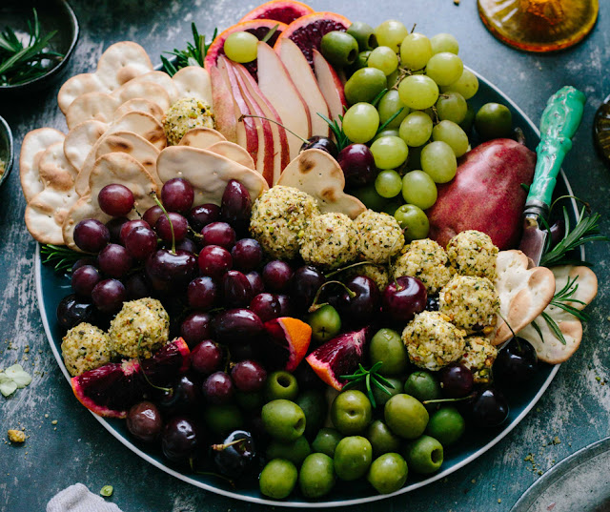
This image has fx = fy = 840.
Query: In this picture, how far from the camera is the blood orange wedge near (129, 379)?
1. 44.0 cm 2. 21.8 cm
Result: 1. 44.0 cm
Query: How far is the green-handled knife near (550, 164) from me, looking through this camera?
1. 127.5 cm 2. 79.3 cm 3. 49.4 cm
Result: 3. 49.4 cm
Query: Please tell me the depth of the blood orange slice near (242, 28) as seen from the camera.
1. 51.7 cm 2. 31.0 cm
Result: 1. 51.7 cm
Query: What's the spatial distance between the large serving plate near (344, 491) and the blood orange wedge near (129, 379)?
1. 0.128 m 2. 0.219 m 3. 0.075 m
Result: 1. 0.128 m
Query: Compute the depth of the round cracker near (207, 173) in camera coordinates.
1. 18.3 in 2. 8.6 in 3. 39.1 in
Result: 1. 18.3 in
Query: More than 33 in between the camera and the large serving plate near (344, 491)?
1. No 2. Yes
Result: 1. No
